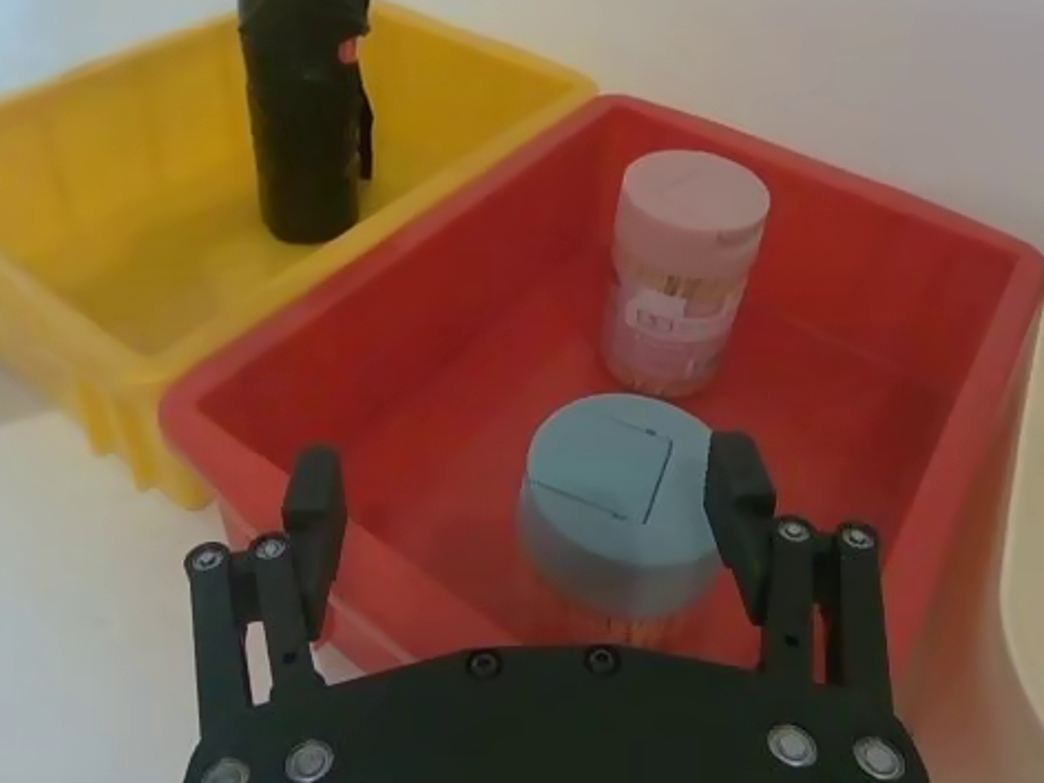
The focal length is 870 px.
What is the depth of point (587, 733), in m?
0.100
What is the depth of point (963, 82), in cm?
36.4
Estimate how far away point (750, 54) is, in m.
0.418
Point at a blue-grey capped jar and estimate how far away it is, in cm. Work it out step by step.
Position in the image: (620, 509)
Endpoints: (621, 394), (621, 616)
Span in the image = 616 - 394 = 222 px
True span ~ 5.1 cm
Distance from the camera = focal length * true span / span in the image = 870 * 5.1 / 222 = 20.0 cm
